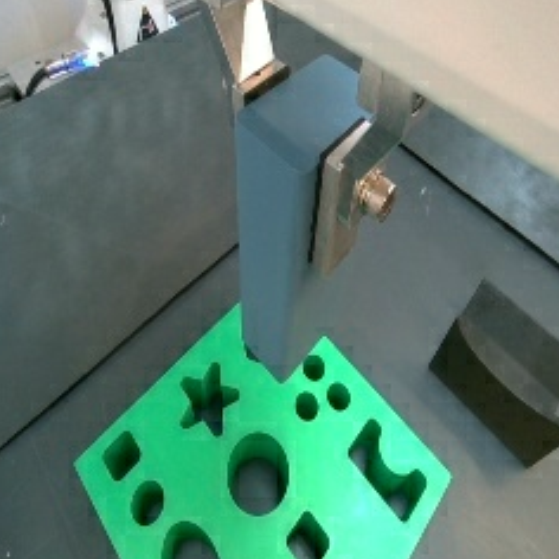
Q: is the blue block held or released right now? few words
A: Held in the gripper
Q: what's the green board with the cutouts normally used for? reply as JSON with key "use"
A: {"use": "fitting matching shaped pieces into its holes"}
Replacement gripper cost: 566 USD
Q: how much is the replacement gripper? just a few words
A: 566 USD
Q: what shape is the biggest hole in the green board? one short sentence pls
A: The biggest hole is round.
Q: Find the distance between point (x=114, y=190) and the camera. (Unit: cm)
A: 39.3 cm
